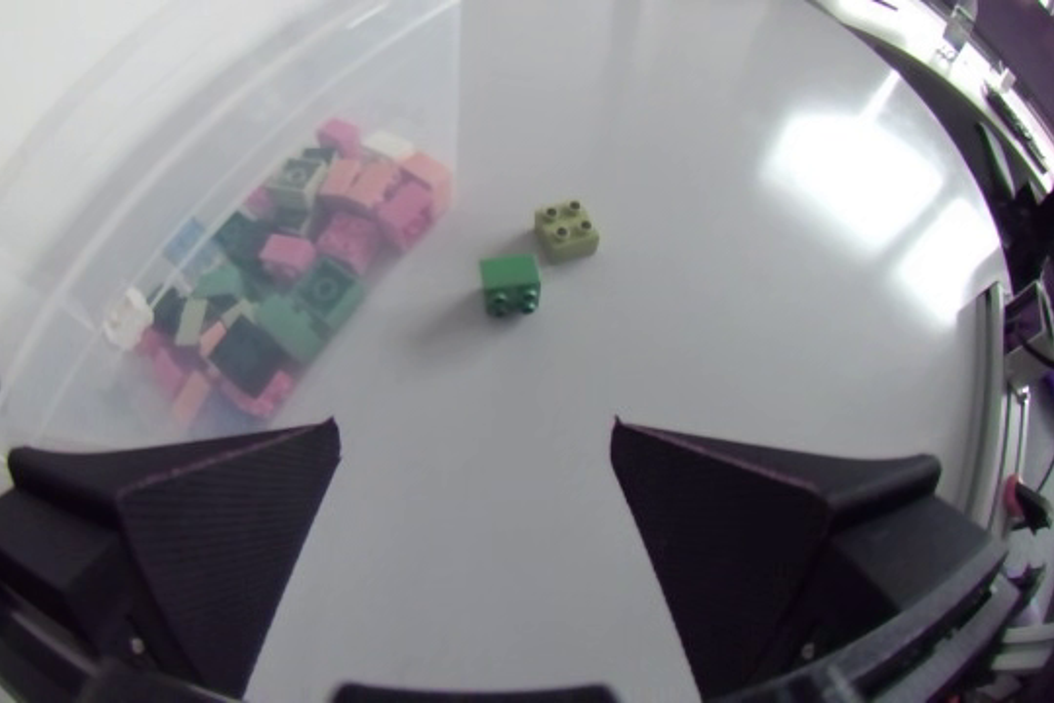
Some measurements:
Which way would a fan aimed from the pink brick near (350,235) at the green brick near (512,272) push the air, left or right as seen by the camera? -> Right
Going sideways from the left border of the picture to the pink brick near (350,235), would the path cross the green brick near (512,272)'s horizontal position? -> No
